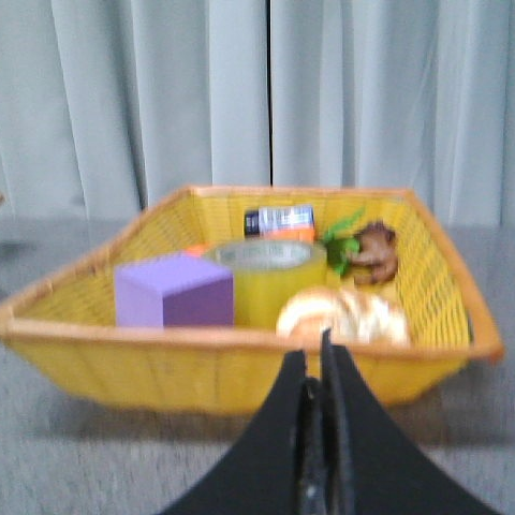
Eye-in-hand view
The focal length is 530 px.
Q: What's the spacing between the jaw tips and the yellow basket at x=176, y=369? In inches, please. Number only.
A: 7.7
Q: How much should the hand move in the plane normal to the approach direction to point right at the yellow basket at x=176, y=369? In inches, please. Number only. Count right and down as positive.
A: [-3.0, 3.8]
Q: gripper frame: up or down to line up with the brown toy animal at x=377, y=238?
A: down
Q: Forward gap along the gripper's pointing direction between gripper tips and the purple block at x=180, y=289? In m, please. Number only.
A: 0.209
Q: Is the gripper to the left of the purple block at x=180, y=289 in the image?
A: No
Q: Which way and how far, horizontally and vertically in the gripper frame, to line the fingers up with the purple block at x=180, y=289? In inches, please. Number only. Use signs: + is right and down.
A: [-3.4, 2.9]
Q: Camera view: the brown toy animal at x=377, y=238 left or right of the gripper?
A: right
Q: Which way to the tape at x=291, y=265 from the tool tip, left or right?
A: left
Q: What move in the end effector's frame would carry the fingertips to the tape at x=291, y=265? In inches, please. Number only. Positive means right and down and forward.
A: [-0.8, 4.0, 12.3]
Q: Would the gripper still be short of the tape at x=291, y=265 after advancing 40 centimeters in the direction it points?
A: No
